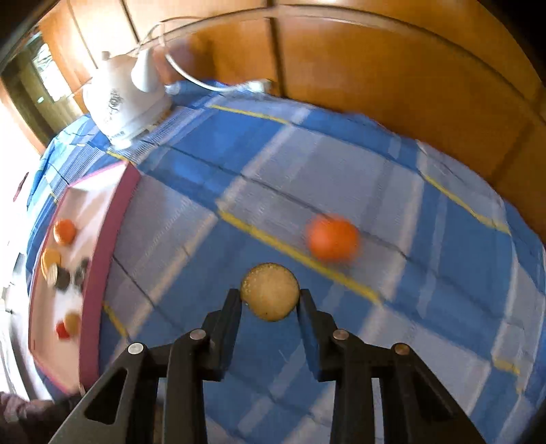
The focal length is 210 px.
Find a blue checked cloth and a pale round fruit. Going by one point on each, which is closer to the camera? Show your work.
Blue checked cloth: at (446, 276), depth ≈ 14.0 cm
Pale round fruit: at (270, 289), depth ≈ 10.4 cm
Depths: 10.4 < 14.0
Closer: pale round fruit
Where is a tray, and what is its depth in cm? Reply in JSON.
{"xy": [95, 202], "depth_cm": 23.2}
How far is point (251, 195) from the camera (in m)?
0.201
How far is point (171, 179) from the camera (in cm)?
22.3
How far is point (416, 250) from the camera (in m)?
0.155
